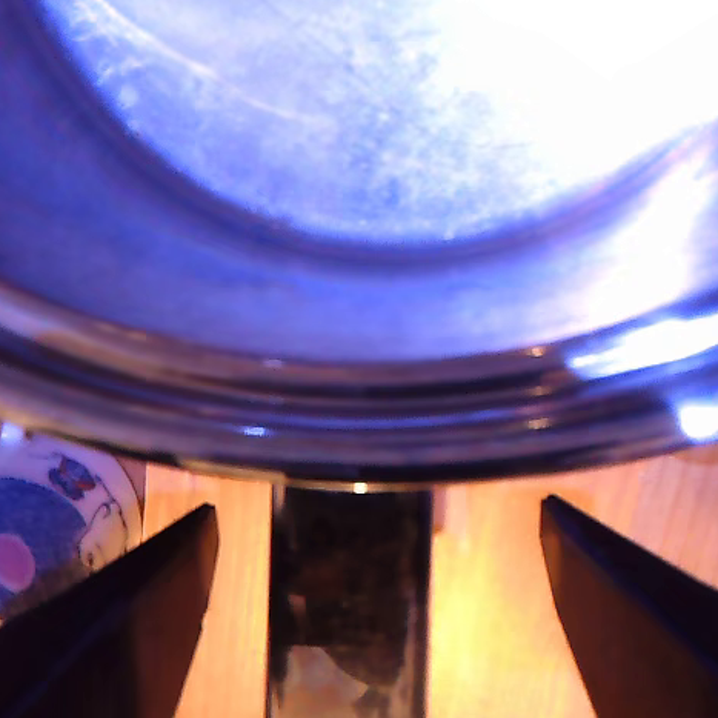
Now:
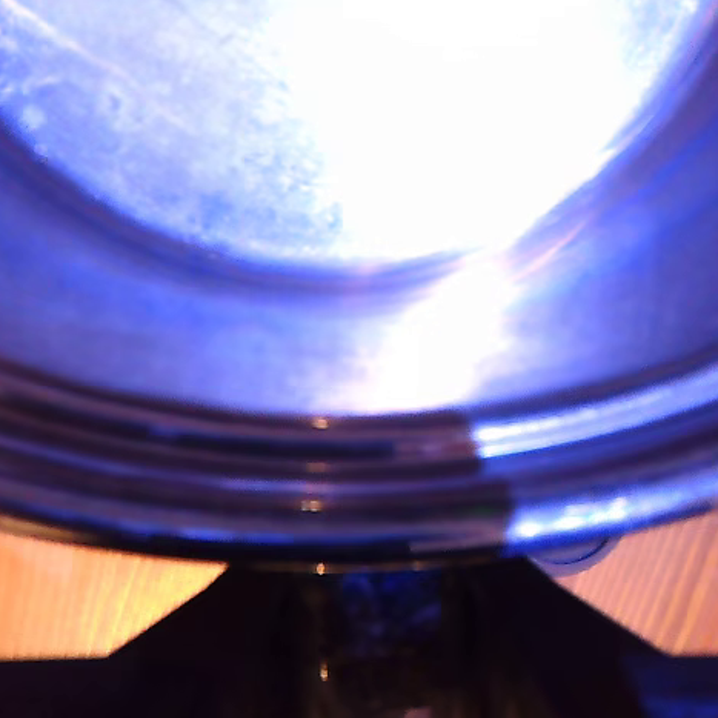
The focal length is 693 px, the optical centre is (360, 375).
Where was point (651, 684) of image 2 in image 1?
on the gripper
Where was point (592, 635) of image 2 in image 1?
on the gripper
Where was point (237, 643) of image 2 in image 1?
on the gripper
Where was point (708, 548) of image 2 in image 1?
out of view
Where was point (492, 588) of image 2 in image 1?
on the gripper
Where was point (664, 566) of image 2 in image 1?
out of view
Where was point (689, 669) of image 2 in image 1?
on the gripper
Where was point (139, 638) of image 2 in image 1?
on the gripper
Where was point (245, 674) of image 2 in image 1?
on the gripper
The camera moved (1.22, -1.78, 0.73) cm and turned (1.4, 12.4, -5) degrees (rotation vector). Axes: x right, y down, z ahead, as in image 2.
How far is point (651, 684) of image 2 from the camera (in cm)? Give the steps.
Match in image 1: it moves with the camera, so can't triangulate
Estimated depth ≈ 5.5 cm
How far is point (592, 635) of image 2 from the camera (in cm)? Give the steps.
Match in image 1: it moves with the camera, so can't triangulate
Estimated depth ≈ 8.2 cm
